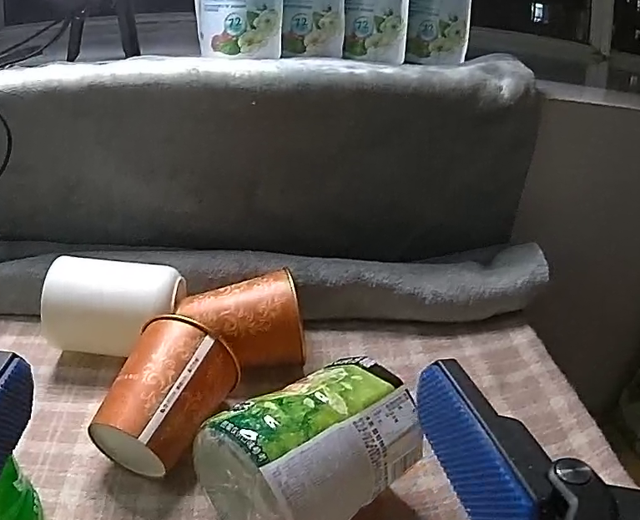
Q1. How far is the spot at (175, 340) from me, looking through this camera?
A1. about 292 mm

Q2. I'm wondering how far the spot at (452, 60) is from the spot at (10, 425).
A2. about 524 mm

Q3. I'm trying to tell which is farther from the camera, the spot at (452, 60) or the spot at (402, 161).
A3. the spot at (452, 60)

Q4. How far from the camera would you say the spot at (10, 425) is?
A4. about 91 mm

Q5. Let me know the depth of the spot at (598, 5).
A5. about 1117 mm

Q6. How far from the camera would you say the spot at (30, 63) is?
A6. about 404 mm

